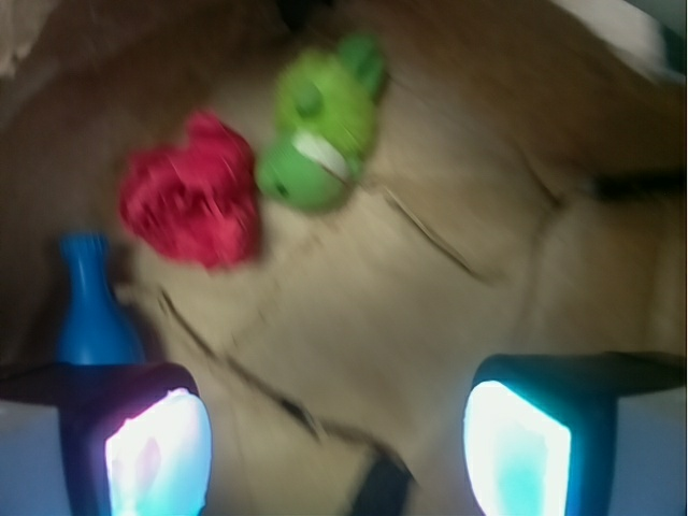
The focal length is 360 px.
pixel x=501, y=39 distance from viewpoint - 13.4 cm
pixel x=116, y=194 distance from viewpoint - 15.2 cm
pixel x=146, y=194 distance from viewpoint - 12.8 cm
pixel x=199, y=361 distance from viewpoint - 15.6 cm
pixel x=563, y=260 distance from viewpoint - 15.4 cm
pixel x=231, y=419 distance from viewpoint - 15.3 cm
